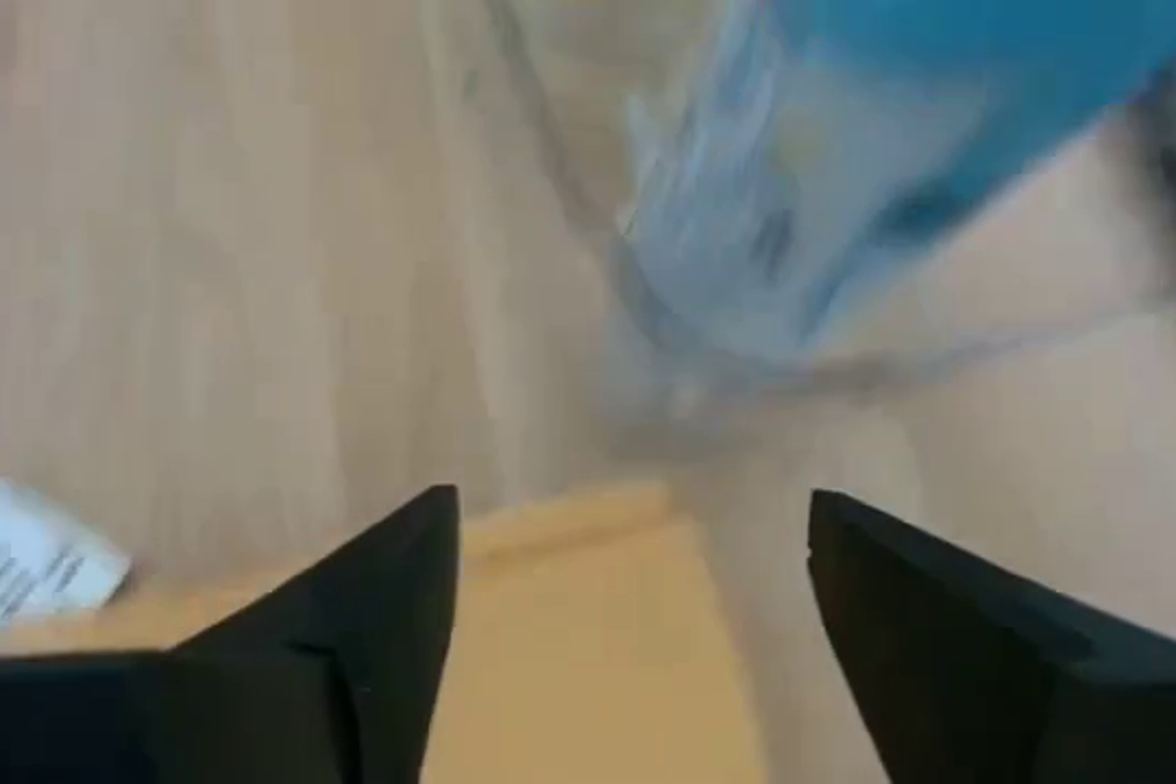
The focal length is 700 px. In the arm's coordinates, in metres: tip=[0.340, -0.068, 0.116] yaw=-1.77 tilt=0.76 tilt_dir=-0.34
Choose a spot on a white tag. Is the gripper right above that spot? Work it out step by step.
White tag: pixel (9, 565)
Spot straight below the gripper: (558, 599)
Offset right in the image ≈ -0.154 m
Offset up in the image ≈ 0.006 m
Image right, in the arm's axes = (cos(yaw), sin(yaw)) = (cos(-1.77), sin(-1.77)) = (-0.198, -0.980)
Image up, in the arm's axes = (-sin(yaw), cos(yaw)) = (0.980, -0.198)
Move = offset right × image right + offset up × image up = -0.154 × (-0.198, -0.980) + 0.006 × (0.980, -0.198) = (0.036, 0.150) m
Target = tip + move = (0.340, -0.068) + (0.036, 0.150) = (0.376, 0.082) m
Distance to move = √(0.036² + 0.150²) = 0.154 m
Lined up (within 0.02 m)? 0.154 ≥ 0.02, so no
